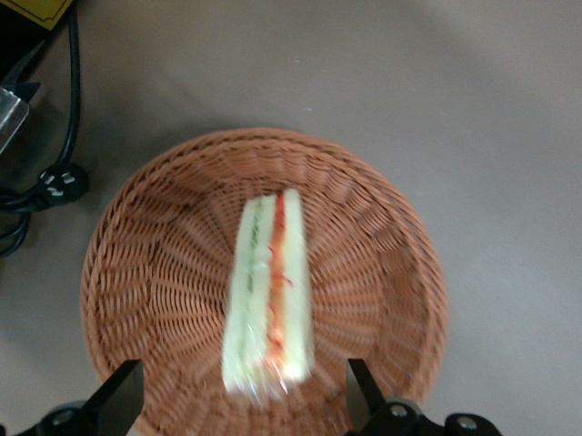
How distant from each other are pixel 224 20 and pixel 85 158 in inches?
7.12

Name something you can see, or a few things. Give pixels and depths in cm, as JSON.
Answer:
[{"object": "sandwich", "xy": [272, 295], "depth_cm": 22.5}, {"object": "round reddish-brown wicker basket", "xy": [165, 273], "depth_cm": 32.1}]

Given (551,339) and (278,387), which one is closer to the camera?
(278,387)

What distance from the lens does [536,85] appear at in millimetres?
296

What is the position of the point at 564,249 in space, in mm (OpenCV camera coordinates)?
(236, 23, 306)

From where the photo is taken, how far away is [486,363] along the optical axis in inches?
12.59

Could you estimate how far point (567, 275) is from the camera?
308 mm

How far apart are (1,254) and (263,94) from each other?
0.956 ft

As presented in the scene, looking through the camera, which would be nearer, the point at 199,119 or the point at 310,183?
the point at 310,183

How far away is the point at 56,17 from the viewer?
30.1 cm

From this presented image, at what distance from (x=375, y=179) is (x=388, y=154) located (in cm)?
6.3

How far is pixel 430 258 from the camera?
0.262 m

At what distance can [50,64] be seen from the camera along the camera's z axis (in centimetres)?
32.3

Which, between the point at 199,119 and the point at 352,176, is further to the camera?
the point at 199,119

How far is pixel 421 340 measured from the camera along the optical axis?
0.274 metres

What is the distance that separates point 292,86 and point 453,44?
0.141 metres

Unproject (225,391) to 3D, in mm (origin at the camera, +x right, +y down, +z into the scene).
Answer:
(-63, 159, 328)

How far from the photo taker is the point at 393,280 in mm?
301
